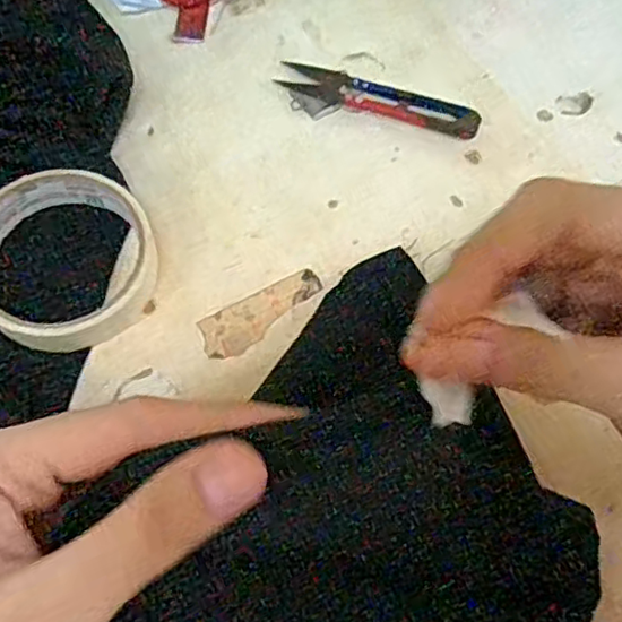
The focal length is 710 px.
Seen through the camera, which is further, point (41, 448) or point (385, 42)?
point (385, 42)

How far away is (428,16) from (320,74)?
3.23 inches

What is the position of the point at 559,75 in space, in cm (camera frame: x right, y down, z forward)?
(14.9, -14.2, 41.9)

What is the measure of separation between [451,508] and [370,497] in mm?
34

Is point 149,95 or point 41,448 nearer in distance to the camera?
point 41,448

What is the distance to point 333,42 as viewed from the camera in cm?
42.4

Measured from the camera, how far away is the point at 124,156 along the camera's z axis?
387mm

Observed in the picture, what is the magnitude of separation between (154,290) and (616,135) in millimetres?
274

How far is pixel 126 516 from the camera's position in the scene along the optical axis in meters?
0.160

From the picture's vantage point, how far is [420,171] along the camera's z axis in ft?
1.270

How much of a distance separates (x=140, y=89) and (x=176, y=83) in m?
0.021

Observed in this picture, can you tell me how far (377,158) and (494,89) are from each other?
0.284 ft

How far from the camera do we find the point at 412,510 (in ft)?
0.976

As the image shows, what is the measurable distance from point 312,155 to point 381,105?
50 mm

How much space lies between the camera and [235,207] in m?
0.379

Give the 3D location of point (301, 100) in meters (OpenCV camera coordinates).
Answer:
(-0.005, -0.122, 0.404)

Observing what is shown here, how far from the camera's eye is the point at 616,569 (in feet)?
1.036

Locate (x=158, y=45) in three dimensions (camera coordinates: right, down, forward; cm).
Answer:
(-9.0, -15.8, 41.8)

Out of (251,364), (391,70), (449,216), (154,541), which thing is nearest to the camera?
(154,541)

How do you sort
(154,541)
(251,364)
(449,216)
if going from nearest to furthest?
1. (154,541)
2. (251,364)
3. (449,216)

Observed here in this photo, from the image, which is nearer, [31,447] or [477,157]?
[31,447]

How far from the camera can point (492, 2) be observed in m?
0.438

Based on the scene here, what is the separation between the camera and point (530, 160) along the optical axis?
39.4 cm
